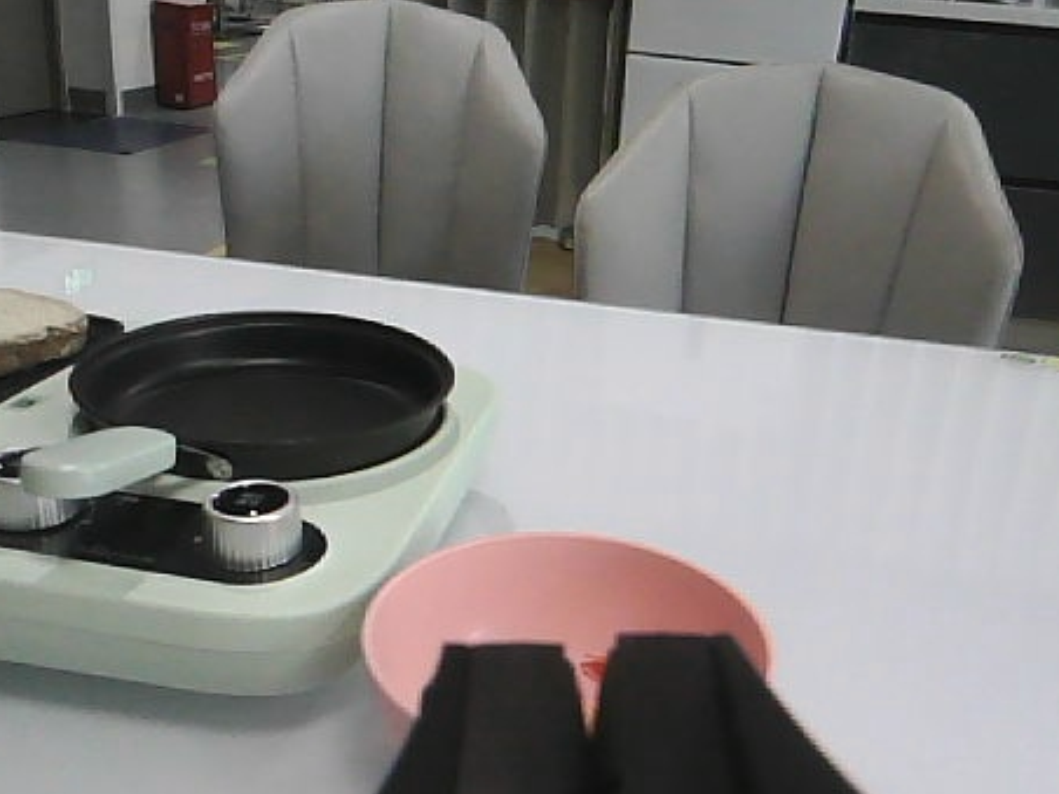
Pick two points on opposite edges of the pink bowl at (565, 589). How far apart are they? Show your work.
Physical size ≈ 13.0 cm
Edge pixels: (361, 629), (757, 619)
Apparent size = sqrt((757 - 361)^2 + (629 - 619)^2) = 396 px
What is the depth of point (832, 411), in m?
0.734
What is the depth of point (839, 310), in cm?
129.9
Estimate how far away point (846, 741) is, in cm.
42.1
